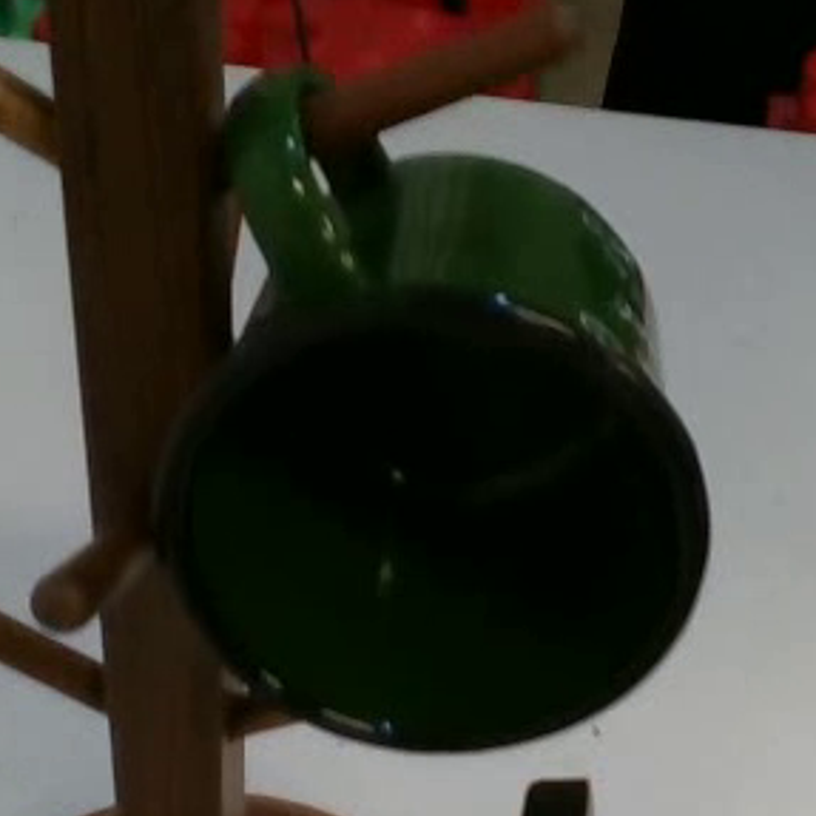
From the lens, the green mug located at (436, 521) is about 35.6 cm away.
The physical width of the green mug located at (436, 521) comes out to 7.9 cm.
